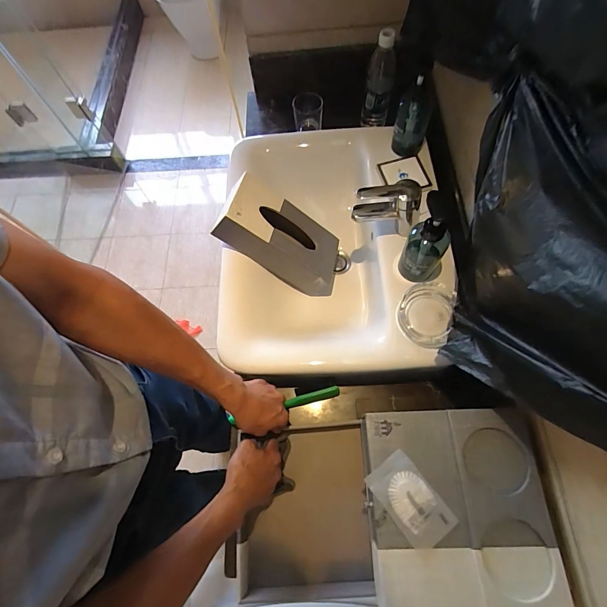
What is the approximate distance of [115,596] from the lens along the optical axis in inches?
12.57

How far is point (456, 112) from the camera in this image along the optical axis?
61.4 cm

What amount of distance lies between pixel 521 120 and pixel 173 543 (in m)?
0.64

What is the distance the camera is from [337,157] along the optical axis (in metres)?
0.78

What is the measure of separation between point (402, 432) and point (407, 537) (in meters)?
0.13

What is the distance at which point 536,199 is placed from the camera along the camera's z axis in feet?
1.21

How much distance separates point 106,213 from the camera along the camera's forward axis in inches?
74.52

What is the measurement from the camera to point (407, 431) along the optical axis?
1.607ft

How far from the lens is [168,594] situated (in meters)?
0.34

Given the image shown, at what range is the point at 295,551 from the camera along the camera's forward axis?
0.55 meters

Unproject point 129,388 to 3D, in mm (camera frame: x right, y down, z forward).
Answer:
(-203, 99, 391)

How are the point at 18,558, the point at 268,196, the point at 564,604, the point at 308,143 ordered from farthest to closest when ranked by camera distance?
the point at 308,143 → the point at 268,196 → the point at 564,604 → the point at 18,558

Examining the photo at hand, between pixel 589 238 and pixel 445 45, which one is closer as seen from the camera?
pixel 589 238

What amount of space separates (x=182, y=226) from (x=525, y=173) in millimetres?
1576

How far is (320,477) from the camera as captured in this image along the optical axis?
0.58 metres

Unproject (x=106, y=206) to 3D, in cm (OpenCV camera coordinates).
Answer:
(-110.3, -54.5, 187.9)

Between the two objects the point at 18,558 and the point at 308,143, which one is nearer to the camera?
the point at 18,558

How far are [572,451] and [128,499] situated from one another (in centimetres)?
50.9

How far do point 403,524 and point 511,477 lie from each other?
0.537 ft

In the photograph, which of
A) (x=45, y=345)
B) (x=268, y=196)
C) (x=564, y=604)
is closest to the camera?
(x=45, y=345)

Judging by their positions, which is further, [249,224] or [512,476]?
[249,224]

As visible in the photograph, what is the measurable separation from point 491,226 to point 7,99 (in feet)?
6.70

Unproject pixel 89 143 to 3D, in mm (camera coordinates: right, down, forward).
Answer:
(-1081, -807, 1694)
